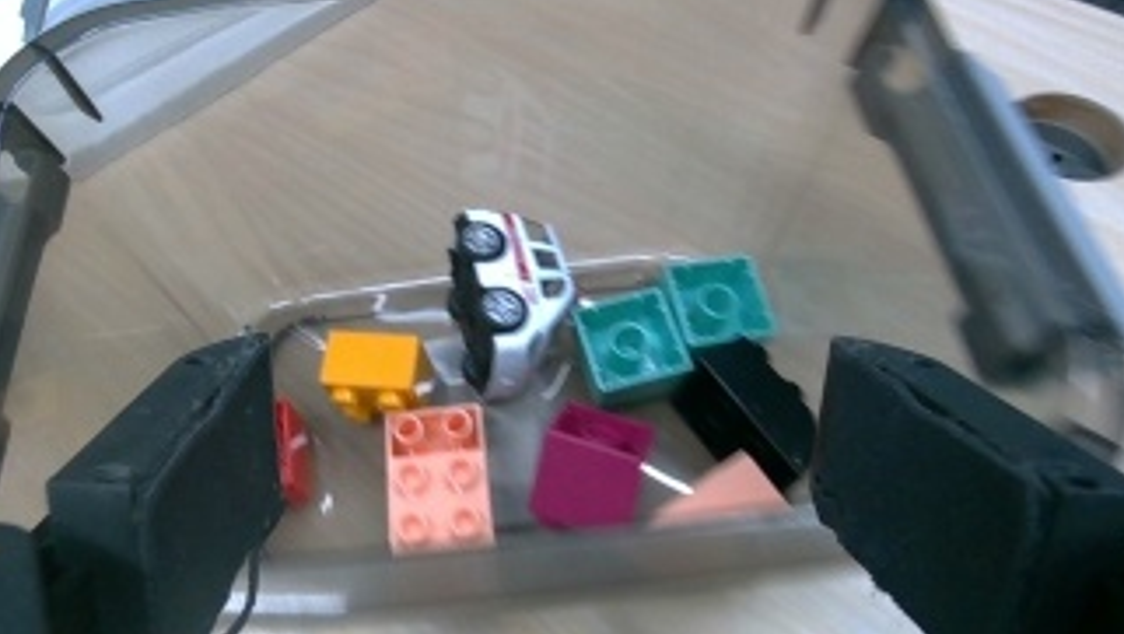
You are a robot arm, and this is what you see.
**Question:** Can you estimate how wide the square blue hard-plastic brick seen at x=635, y=355 actually is? Use centimetres. Answer in JSON.
**Answer:** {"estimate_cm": 3.2}

**Question:** Tell me the distance from the camera to the car seen at x=512, y=292. Use centimetres. Answer in JSON.
**Answer:** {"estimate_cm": 24.9}

